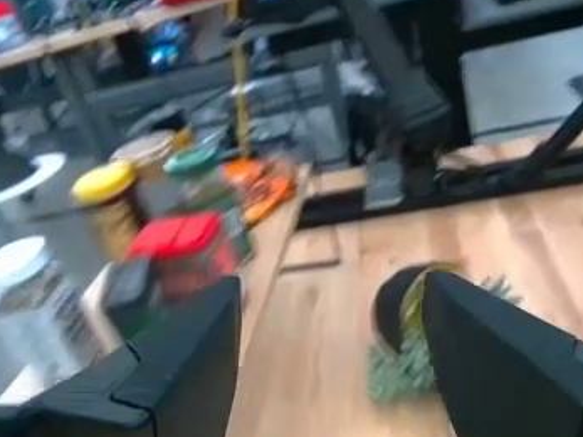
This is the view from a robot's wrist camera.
What depth would a depth sensor at the camera report for point (498,239)? Reply in plain English.
Roughly 67.5 cm from the viewpoint.

Along the viewing direction, how far away is point (486,96)? Reply in plain English.
303.7 cm or so.

If I'm looking through this camera, how far away is point (363,306)? Reply in plain English.
Close to 63.1 cm.

